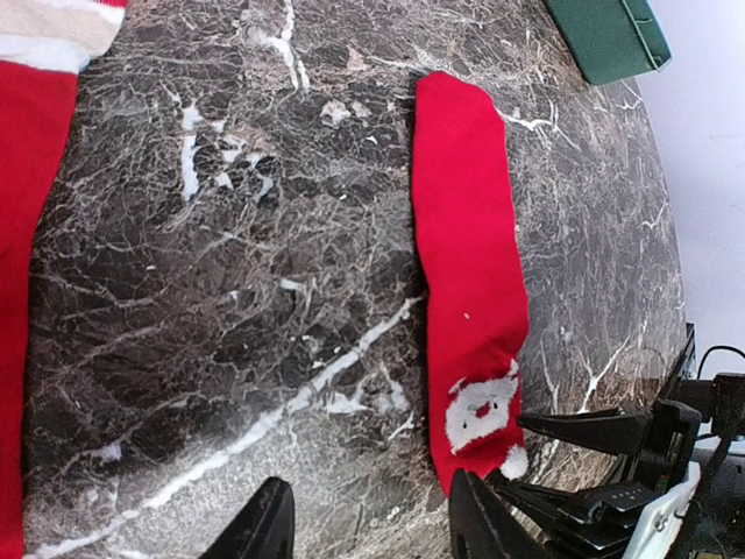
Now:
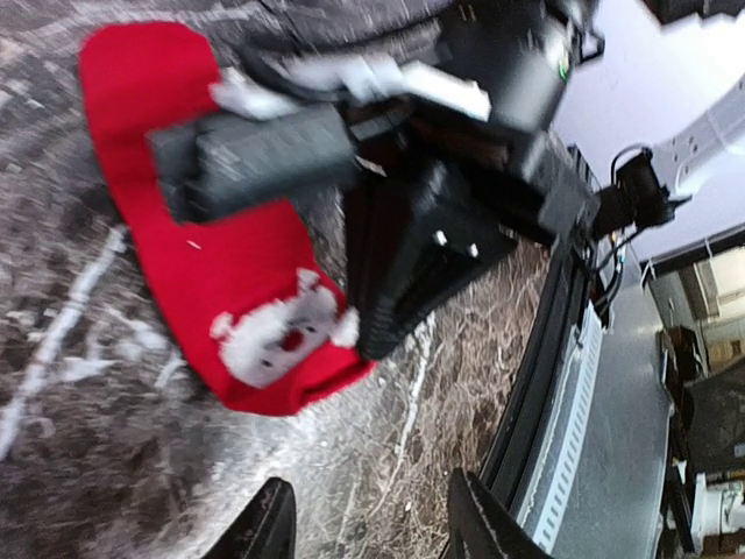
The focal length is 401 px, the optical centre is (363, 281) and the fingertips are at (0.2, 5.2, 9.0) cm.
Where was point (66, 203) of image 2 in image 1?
[378, 256]
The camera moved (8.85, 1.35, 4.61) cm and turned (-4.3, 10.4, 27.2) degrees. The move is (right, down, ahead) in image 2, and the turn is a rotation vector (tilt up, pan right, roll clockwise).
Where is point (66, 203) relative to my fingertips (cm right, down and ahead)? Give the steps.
Match in image 1: (378, 256)
Lens distortion: too large to triangulate
Depth ~ 13.1 cm
Right of the camera ~ -12.1 cm
Down from the camera ~ -3.2 cm
Offset = (right, down, depth) - fingertips = (-12.1, -3.2, 13.1) - (0.2, 5.2, 9.0) = (-12.3, -8.4, 4.1) cm
Is that point where the fingertips would close? no
